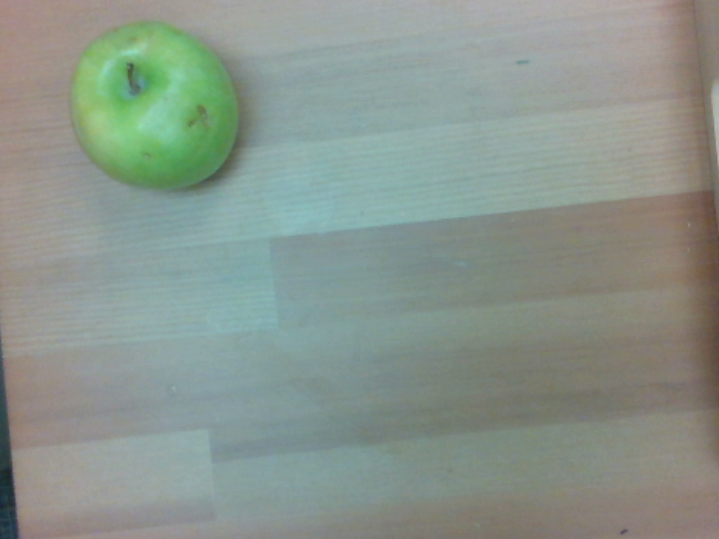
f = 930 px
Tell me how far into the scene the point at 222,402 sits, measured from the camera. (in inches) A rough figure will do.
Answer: 17 in
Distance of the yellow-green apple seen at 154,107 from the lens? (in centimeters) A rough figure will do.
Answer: 39 cm
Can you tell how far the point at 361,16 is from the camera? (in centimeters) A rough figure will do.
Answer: 45 cm
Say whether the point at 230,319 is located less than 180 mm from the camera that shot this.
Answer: No
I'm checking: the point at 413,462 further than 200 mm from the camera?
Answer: Yes
